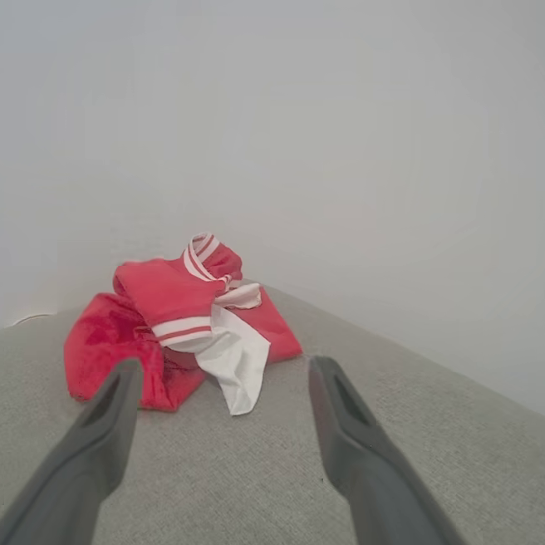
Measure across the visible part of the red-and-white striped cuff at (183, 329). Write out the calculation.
Actual size: about 4.4 cm
Edges: (156, 336), (210, 324)
Size in pixels = sqrt((210 - 156)^2 + (336 - 324)^2) = 55 px
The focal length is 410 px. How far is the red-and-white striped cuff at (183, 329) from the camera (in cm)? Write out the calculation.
Depth = focal length * actual size / size in pixels = 410 * 4.4 / 55 = 32.8 cm
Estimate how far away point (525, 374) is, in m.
0.448
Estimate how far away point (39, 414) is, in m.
0.327
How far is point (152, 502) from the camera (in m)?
0.252
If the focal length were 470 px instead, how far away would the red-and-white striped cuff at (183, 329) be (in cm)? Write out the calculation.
Depth = focal length * actual size / size in pixels = 470 * 4.4 / 55 = 37.6 cm
